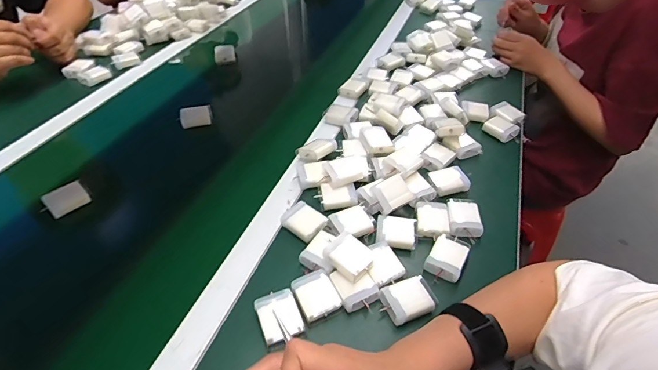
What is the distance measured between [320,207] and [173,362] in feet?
0.793

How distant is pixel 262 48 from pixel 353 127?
2178 mm

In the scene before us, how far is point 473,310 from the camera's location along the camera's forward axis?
0.356m

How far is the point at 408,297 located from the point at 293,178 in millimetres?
239

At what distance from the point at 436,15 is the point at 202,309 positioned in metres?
0.922

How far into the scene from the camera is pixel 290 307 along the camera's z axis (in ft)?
1.352

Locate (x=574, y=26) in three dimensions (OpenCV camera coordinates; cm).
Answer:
(52.1, -33.7, 79.8)

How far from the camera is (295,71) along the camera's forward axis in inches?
63.55

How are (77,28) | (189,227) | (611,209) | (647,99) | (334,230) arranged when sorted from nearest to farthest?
(334,230) → (647,99) → (77,28) → (189,227) → (611,209)

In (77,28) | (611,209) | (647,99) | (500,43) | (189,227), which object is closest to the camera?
(647,99)

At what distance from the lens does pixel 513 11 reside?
0.815m

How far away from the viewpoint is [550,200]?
0.900m

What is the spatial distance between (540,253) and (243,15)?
2.112 metres

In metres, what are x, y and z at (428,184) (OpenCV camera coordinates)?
(0.141, -0.001, 0.544)

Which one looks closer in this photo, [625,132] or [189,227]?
[625,132]

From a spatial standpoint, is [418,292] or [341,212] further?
[341,212]

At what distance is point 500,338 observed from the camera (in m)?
0.337

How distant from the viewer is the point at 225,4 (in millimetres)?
1074

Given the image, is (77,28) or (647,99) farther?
(77,28)

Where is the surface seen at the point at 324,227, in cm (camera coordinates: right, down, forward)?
(-0.5, 5.3, 49.0)

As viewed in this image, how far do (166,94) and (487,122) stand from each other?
875mm

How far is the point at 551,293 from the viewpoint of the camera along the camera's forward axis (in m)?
0.357

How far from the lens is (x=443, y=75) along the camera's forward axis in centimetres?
77.5
